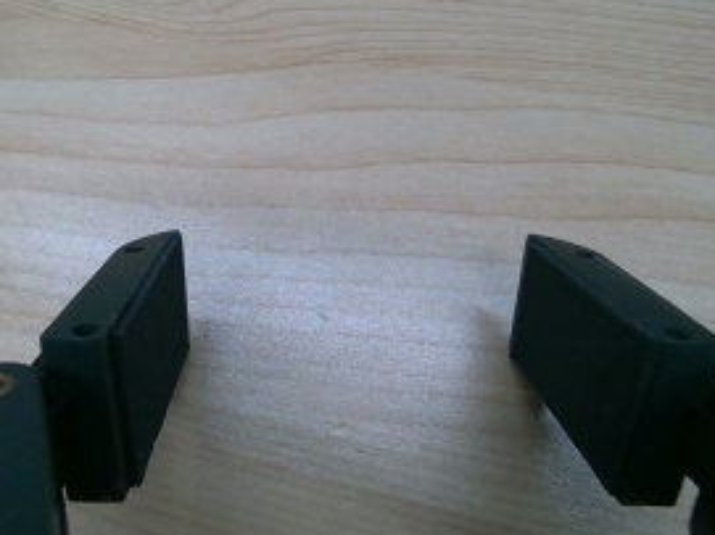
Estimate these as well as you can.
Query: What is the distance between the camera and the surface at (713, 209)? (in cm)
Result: Approximately 12.7 cm
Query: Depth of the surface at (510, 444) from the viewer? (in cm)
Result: Approximately 10.0 cm
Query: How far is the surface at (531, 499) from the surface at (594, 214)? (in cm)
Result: Approximately 6.0 cm
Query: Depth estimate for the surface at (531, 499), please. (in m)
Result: Approximately 0.096 m
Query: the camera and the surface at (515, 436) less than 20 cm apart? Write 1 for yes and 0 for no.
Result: 1
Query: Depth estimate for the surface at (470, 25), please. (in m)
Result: Approximately 0.150 m
